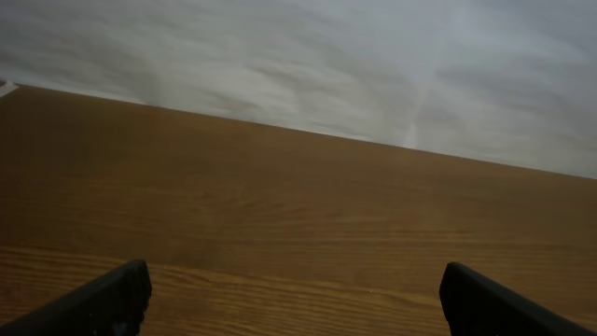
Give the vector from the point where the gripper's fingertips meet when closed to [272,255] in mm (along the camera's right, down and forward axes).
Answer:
(-21, 60, 239)

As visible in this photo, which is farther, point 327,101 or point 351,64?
point 327,101

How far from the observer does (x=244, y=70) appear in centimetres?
58.5

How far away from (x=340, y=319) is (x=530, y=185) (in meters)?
0.551

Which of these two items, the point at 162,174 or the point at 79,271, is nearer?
the point at 79,271

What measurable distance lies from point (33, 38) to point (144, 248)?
52.8 cm

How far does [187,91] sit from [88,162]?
0.248 m

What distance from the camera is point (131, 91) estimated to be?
61.2 centimetres

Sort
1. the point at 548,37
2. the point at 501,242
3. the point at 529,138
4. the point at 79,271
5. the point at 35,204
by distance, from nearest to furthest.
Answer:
the point at 79,271
the point at 35,204
the point at 501,242
the point at 548,37
the point at 529,138

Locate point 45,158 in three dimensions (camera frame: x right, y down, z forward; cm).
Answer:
(-34.5, -1.5, 41.9)

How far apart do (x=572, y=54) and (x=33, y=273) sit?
33.79 inches

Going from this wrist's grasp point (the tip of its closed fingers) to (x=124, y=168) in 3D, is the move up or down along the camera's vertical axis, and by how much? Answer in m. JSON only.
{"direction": "up", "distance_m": 0.036}

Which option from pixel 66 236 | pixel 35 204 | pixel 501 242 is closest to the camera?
pixel 66 236

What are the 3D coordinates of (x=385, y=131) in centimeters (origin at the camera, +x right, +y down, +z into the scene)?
(20.0, -8.0, 64.3)

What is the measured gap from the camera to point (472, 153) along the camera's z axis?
667 millimetres

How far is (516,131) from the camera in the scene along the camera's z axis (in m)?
0.636

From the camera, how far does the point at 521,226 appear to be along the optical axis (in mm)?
469

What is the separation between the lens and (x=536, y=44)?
544 mm

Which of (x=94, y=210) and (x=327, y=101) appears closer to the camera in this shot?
(x=94, y=210)

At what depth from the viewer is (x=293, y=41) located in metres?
0.553

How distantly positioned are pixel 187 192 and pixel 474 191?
48.5 centimetres

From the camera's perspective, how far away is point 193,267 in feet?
0.999

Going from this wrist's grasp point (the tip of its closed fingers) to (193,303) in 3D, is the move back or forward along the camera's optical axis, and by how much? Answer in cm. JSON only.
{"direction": "forward", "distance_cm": 17.5}

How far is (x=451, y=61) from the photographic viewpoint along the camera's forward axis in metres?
0.563

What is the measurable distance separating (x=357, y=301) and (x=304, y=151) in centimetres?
31.4

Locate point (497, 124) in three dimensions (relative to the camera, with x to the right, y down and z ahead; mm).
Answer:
(432, -93, 629)

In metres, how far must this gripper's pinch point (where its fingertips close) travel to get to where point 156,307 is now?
0.222
